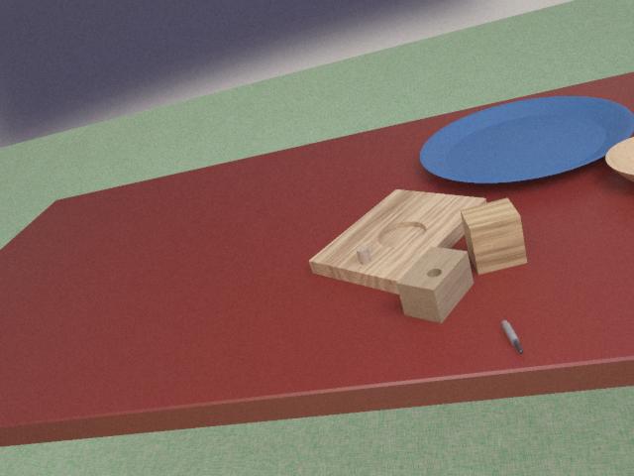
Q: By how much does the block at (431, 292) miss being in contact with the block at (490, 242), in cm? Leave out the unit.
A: 1.4
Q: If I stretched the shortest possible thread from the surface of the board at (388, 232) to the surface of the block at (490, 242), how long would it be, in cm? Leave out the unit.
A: 2.5
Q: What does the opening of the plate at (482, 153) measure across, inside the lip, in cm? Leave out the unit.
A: 26.2
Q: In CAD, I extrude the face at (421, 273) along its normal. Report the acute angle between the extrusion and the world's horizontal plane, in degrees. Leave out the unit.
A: 89
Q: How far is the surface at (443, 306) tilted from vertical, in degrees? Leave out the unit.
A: 1
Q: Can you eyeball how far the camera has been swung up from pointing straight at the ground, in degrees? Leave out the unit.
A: 63
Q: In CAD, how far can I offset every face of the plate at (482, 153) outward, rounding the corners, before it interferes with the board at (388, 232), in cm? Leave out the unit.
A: 2.8
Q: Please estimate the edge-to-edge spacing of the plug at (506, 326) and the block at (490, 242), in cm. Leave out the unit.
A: 8.4
